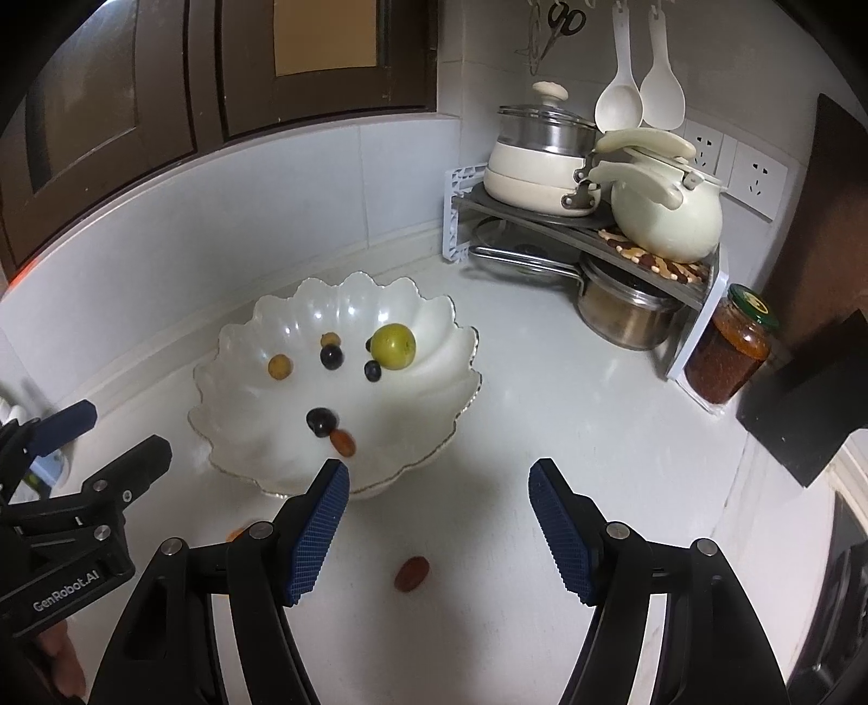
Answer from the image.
**To shrink the gap between the white kettle and the green fruit seen at (393, 344), which way in the picture should the white kettle be slid, right or left?**
left

**If arms enter from the left and right edges of the photo and the nearer arm always does the grasp, should the right arm take the white kettle?**
yes

**If the items were listed from top to bottom as they appear in the image, would the white kettle come before the small dark fruit seen at (320, 420)?**
yes

